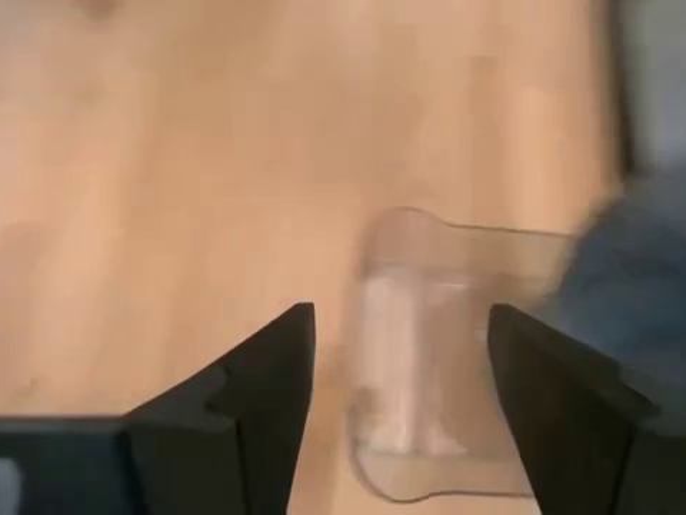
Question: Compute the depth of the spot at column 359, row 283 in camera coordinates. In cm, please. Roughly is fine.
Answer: about 38 cm

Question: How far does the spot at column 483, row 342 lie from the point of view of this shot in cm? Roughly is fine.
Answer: about 37 cm

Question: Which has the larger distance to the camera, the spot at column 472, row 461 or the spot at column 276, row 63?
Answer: the spot at column 276, row 63

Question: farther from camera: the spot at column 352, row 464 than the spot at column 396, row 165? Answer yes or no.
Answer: no

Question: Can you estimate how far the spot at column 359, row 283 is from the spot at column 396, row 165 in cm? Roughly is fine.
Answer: about 11 cm

